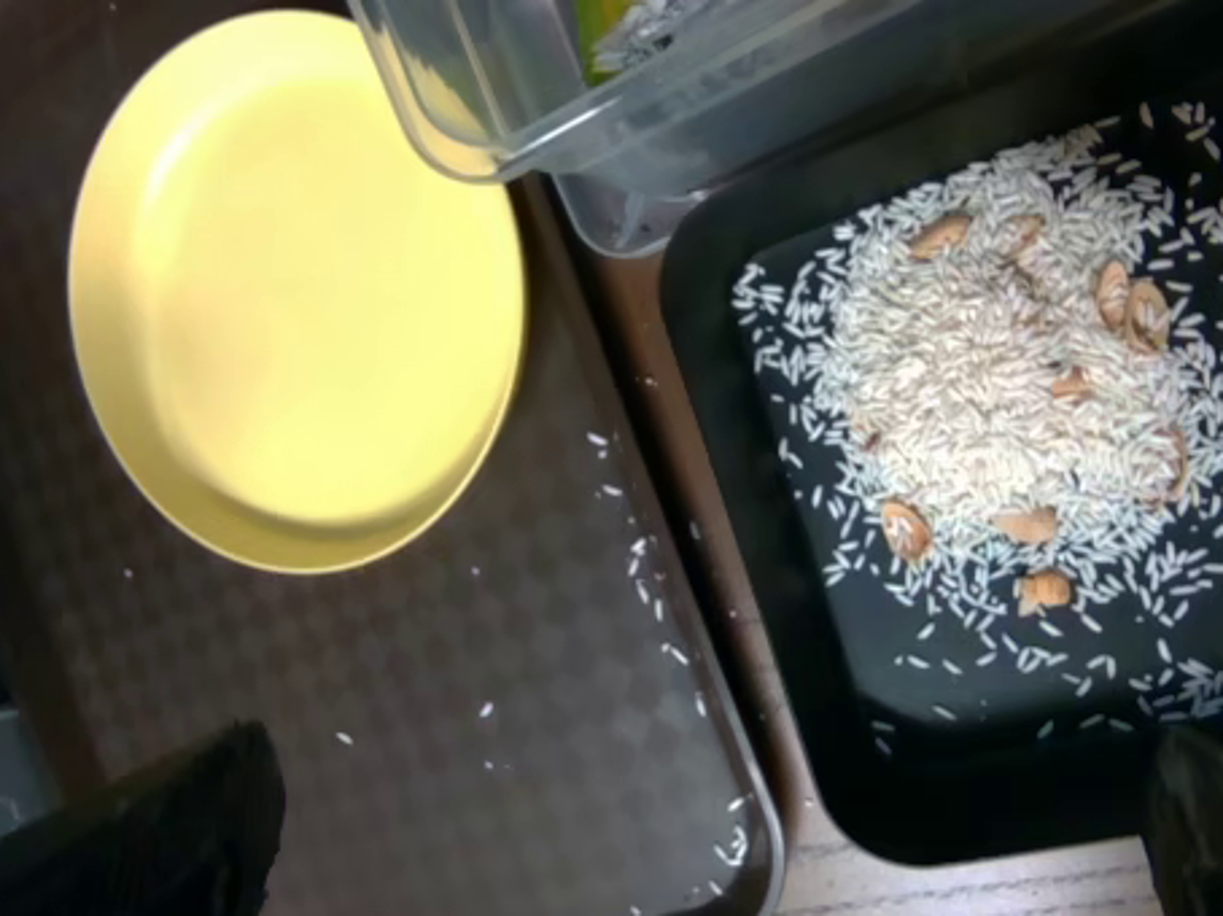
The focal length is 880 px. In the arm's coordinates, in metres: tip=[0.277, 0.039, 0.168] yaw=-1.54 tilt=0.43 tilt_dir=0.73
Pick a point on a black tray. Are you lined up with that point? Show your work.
Black tray: at (981, 793)
Where the gripper would land: (872, 541)
Error right in the image ≈ 0.035 m
Error up in the image ≈ -0.072 m
Image right, in the arm's axes = (cos(yaw), sin(yaw)) = (cos(-1.54), sin(-1.54)) = (0.031, -1.000)
Image up, in the arm's axes = (-sin(yaw), cos(yaw)) = (1.000, 0.031)
Move = error right · image right + error up · image up = 0.035 · (0.031, -1.000) + (-0.072) · (1.000, 0.031) = (-0.071, -0.037) m
Goal = tip + move = (0.277, 0.039) + (-0.071, -0.037) = (0.206, 0.002) m
Length of the move = √((-0.071)² + (-0.037)²) = 0.080 m
Lined up (within 0.02 m)? 0.080 ≥ 0.02, so no
